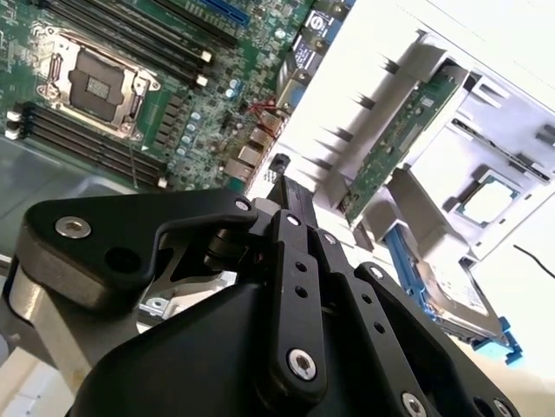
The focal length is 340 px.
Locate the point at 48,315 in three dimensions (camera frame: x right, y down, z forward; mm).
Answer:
(-44, 21, 66)

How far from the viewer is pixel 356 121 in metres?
0.357

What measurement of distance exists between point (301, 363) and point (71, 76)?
0.350 meters

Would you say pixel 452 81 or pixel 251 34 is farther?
pixel 251 34

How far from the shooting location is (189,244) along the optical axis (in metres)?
0.100

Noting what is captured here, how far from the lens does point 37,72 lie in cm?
31.3

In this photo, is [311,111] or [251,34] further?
[251,34]

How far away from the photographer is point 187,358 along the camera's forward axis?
0.061 meters

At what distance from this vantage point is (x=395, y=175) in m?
0.377

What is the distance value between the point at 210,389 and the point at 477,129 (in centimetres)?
35.6

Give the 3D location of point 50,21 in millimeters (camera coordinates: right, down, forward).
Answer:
(-193, -160, 291)

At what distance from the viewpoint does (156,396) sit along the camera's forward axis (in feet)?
0.172

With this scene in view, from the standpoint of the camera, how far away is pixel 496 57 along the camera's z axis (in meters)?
0.324

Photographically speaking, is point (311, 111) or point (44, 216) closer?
point (44, 216)

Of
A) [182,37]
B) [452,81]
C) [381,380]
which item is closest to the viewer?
[381,380]

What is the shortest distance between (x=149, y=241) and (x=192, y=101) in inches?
10.88

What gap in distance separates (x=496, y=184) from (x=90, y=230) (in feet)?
1.352

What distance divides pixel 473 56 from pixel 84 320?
380 mm

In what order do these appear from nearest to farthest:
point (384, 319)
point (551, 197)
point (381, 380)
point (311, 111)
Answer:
1. point (381, 380)
2. point (384, 319)
3. point (311, 111)
4. point (551, 197)

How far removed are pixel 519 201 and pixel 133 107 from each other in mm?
443

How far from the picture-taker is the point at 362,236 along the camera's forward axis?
1.023 ft

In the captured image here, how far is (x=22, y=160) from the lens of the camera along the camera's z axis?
330 mm

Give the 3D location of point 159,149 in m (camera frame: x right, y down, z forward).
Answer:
(-0.120, -0.059, 0.351)
